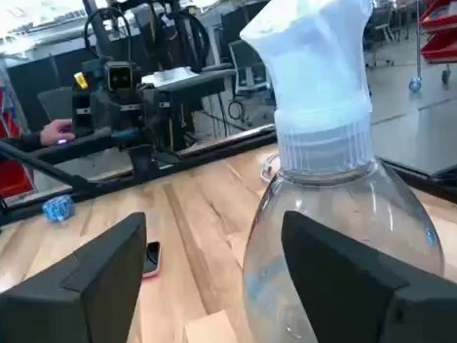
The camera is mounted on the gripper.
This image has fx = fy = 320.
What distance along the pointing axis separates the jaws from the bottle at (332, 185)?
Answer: 2.0 cm
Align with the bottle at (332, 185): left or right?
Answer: right
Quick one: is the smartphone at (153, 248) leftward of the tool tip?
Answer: yep
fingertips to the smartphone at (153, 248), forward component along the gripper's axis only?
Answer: 29.9 cm
